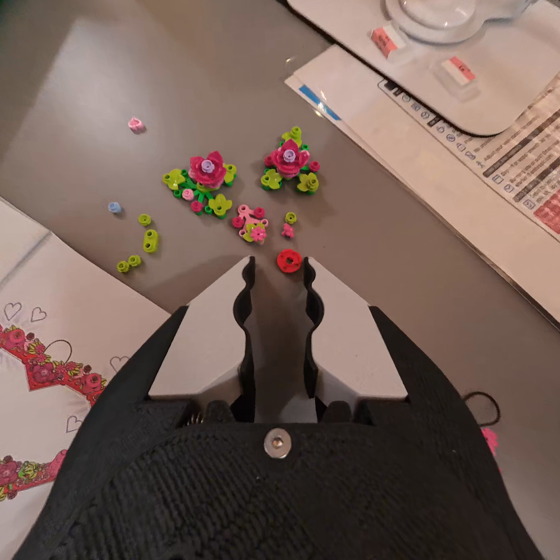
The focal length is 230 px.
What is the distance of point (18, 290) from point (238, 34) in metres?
0.25

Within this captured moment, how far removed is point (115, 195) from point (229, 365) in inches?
6.33

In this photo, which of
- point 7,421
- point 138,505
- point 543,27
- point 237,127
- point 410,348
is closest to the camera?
point 138,505

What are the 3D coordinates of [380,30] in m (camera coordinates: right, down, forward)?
(0.081, -0.202, 0.190)

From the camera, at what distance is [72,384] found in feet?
0.44

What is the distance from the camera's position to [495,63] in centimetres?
19.1

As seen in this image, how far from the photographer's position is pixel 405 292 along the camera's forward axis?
0.15m

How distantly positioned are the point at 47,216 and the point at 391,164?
24.4 cm

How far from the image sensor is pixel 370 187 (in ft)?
0.56

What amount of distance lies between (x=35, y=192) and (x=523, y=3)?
407 mm

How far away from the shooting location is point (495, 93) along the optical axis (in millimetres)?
185

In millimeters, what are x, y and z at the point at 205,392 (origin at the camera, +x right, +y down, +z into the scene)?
(-20, 31, 64)

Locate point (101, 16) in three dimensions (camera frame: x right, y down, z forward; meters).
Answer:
(-0.151, -0.224, 0.200)

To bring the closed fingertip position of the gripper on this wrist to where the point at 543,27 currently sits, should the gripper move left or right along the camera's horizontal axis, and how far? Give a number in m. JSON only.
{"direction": "right", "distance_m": 0.225}

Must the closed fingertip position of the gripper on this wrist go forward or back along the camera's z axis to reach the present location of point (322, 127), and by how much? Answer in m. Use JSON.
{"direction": "forward", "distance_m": 0.027}

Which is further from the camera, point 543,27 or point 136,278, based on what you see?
point 543,27

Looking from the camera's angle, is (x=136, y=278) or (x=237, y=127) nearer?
(x=136, y=278)

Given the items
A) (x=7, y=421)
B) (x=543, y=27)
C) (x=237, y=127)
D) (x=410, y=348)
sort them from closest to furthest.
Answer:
(x=410, y=348)
(x=7, y=421)
(x=237, y=127)
(x=543, y=27)

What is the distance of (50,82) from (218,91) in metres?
0.13

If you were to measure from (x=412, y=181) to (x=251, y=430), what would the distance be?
0.618 ft

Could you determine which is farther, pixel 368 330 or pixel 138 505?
pixel 368 330

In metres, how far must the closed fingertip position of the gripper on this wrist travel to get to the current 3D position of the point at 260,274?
0.02

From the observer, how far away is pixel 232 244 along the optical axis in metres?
0.16

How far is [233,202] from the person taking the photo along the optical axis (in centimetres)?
16.5

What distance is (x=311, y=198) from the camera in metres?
0.17

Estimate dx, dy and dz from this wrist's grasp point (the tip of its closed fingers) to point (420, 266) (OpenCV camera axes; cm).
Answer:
(9.5, 0.4, 0.4)

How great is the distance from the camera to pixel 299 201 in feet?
0.55
